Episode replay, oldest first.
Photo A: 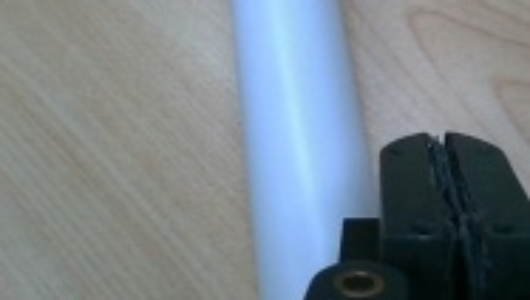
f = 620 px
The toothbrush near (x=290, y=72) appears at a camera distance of 13.7 cm.
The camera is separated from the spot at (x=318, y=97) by 13.5 cm.
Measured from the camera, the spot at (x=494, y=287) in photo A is 7.1 cm away.
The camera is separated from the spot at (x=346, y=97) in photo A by 13.7 cm.
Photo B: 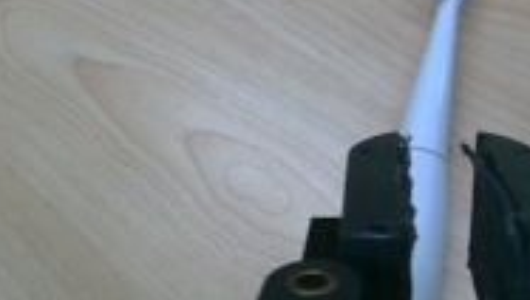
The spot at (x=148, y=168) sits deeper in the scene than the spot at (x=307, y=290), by 13.7 cm.
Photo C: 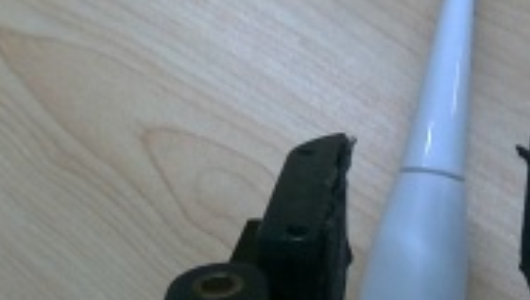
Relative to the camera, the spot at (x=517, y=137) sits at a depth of 14.9 cm.
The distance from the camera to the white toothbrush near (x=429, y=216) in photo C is 14.0 cm.
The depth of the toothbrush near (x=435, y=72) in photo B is 19.0 cm.
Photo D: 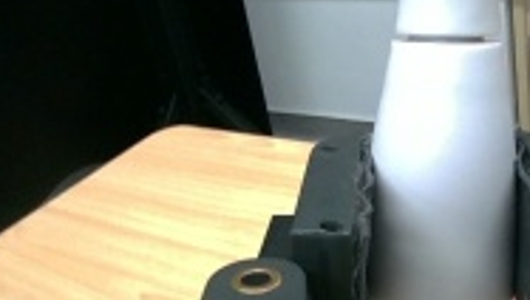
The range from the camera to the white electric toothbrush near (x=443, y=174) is 8.7 cm.
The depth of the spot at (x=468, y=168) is 8.7 cm.
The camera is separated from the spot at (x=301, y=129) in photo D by 168.3 cm.
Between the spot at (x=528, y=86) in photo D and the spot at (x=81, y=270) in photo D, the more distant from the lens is the spot at (x=528, y=86) in photo D.
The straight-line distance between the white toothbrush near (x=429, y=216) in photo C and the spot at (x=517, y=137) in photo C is 3.3 cm.
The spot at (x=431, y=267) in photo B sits 16.5 cm from the camera.
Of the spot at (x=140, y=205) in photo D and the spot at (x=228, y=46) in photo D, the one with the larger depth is the spot at (x=228, y=46) in photo D.
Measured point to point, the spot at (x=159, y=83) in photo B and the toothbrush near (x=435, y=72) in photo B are 9.5 cm apart.
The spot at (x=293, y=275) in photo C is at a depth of 7.4 cm.
